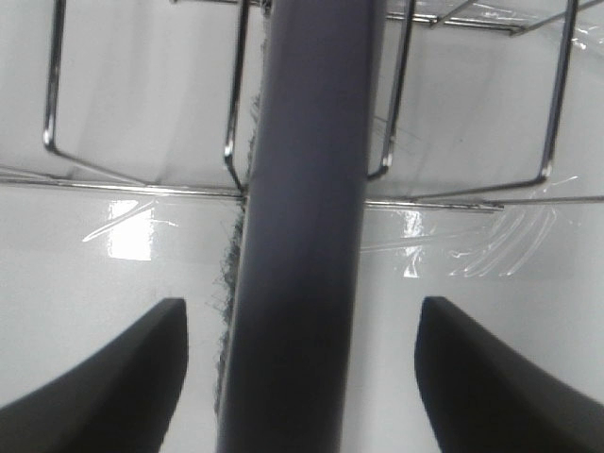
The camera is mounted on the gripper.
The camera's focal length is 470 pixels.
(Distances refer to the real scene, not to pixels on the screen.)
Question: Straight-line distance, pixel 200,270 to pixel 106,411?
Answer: ~14 cm

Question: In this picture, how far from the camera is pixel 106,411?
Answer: Roughly 7 cm from the viewpoint.

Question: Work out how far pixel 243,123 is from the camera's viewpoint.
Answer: Close to 21 cm.

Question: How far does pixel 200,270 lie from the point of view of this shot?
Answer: Somewhere near 21 cm.

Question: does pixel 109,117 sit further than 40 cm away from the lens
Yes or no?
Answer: no

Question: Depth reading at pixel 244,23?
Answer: That's 20 cm.

